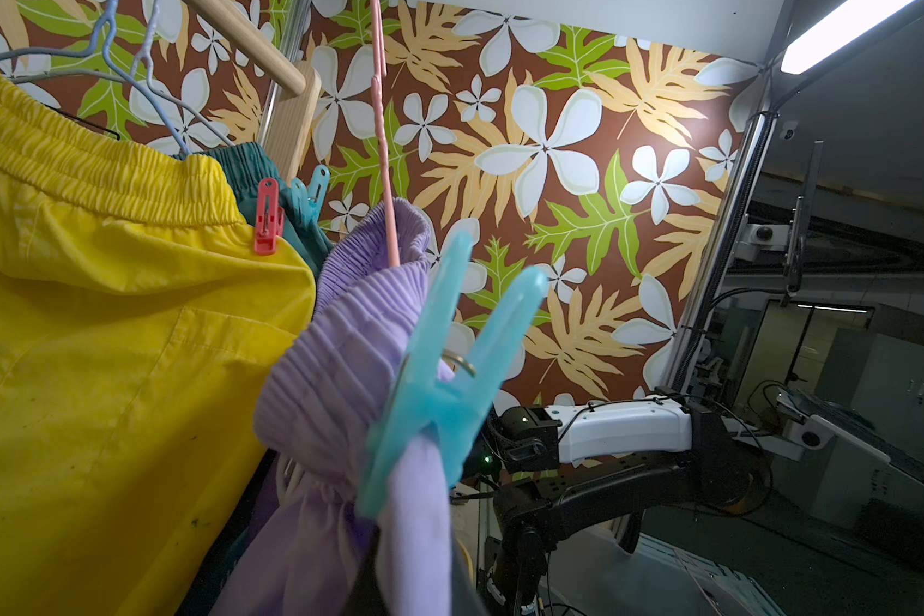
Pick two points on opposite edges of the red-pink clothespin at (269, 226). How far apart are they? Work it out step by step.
Actual size ≈ 5.2 cm
Edges: (267, 255), (273, 179)
Size in the image = √((273 − 267)² + (255 − 179)²) = 76 px
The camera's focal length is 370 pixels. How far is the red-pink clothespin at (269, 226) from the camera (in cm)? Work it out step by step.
Depth = focal length × actual size / size in the image = 370 × 5.2 / 76 = 25.3 cm
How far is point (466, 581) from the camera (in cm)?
6.2
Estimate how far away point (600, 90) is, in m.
0.77
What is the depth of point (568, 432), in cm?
48.1
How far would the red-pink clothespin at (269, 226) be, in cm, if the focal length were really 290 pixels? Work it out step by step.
Depth = focal length × actual size / size in the image = 290 × 5.2 / 76 = 19.8 cm
